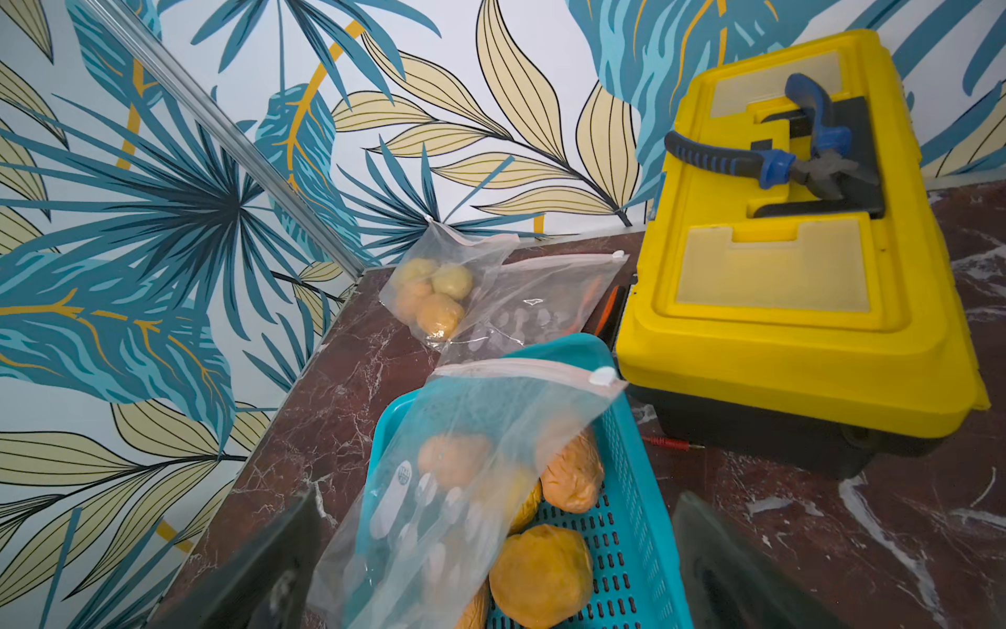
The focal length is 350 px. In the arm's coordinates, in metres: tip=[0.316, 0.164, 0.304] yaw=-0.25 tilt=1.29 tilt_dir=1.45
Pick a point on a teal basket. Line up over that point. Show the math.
Teal basket: pixel (623, 566)
Going straight down, the gripper lands at: (596, 594)
Offset right in the picture ≈ -0.008 m (measured in the arm's xy plane; from this camera angle, the point appears right of the landing spot)
Offset up in the picture ≈ 0.043 m
Picture right, in the arm's axes = (cos(yaw), sin(yaw)) = (cos(-0.25), sin(-0.25)) = (0.969, -0.247)
Picture up, in the arm's axes = (-sin(yaw), cos(yaw)) = (0.247, 0.969)
Move = offset right × picture right + offset up × picture up = -0.008 × (0.969, -0.247) + 0.043 × (0.247, 0.969) = (0.003, 0.044) m
Target = tip + move = (0.316, 0.164) + (0.003, 0.044) = (0.319, 0.208) m
Distance to move = √(0.003² + 0.044²) = 0.044 m
Lined up before moving (within 0.02 m)? 0.044 ≥ 0.02, so no
